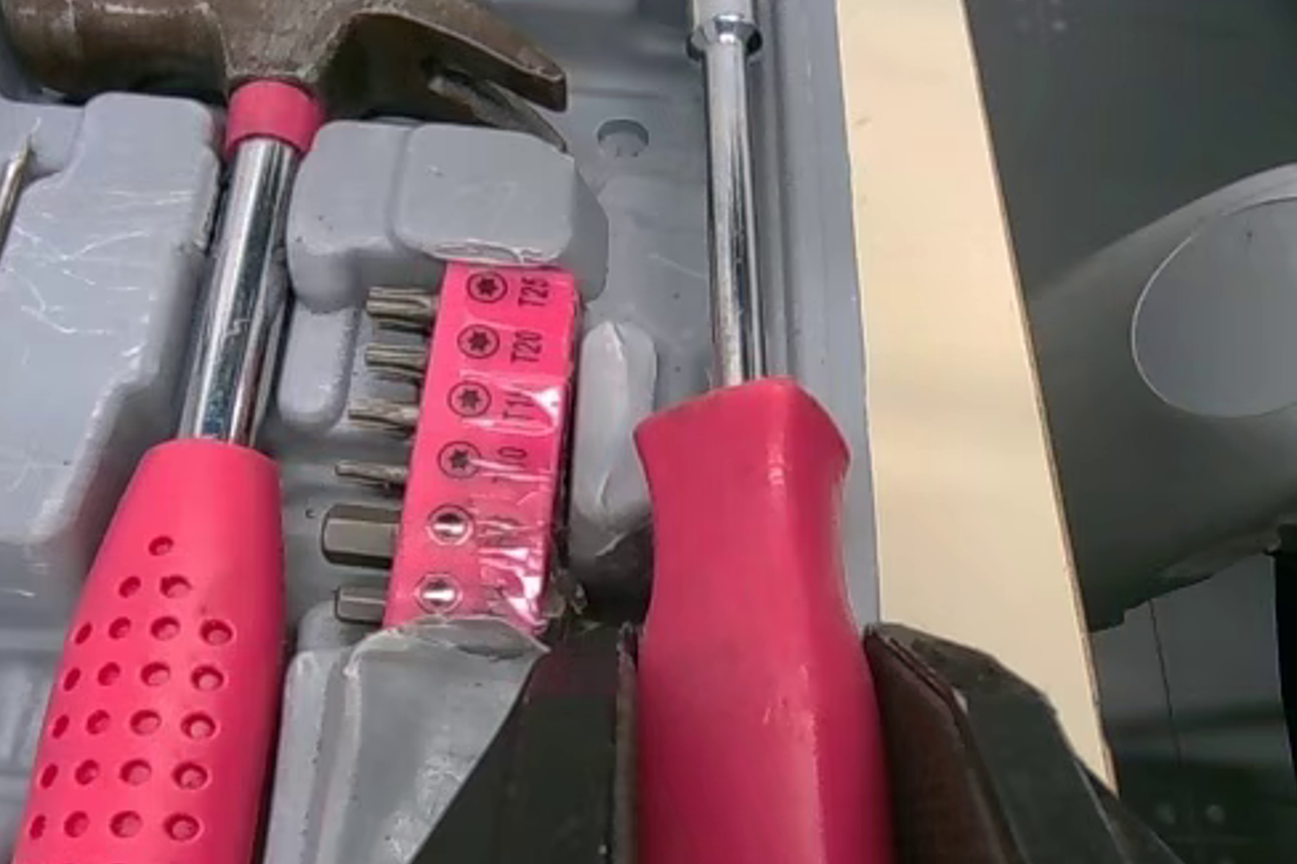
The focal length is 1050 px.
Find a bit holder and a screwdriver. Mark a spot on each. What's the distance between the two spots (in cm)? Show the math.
Bit holder: at (471, 447), depth: about 11.5 cm
Screwdriver: at (772, 527), depth: about 8.9 cm
Offset across the image: about 3.2 cm
Depth offset = 11.5 - 8.9 = 2.6 cm
Straight-line distance = sqrt(offset across the image^2 + depth offset^2) = sqrt(3.2^2 + 2.6^2) = 4.1 cm
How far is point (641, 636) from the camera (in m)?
0.094
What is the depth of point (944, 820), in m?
0.074
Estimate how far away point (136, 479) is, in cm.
11.0
